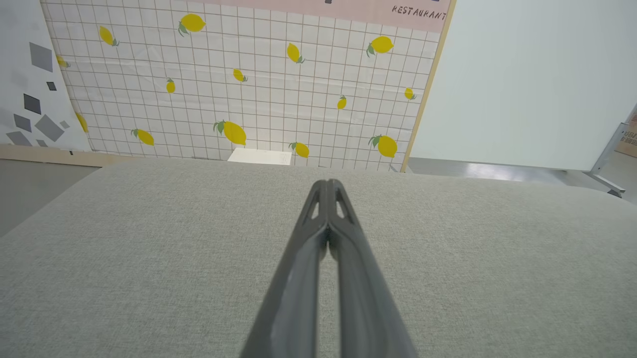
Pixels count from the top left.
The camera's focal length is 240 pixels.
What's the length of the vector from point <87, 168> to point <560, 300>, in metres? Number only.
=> 1.410
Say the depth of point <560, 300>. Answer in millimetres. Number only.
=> 239
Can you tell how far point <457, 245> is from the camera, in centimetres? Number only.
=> 29.3
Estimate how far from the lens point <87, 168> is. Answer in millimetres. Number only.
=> 968
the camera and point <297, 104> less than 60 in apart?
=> yes
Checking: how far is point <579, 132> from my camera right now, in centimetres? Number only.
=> 111.1
